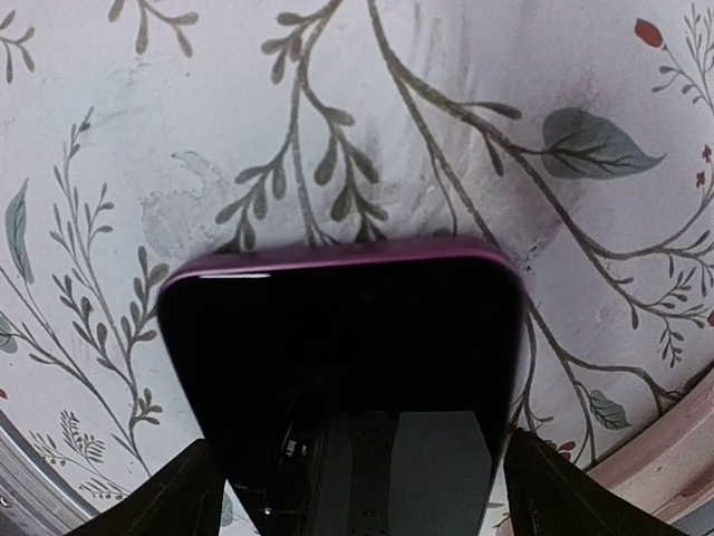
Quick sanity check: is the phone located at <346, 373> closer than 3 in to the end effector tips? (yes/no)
yes
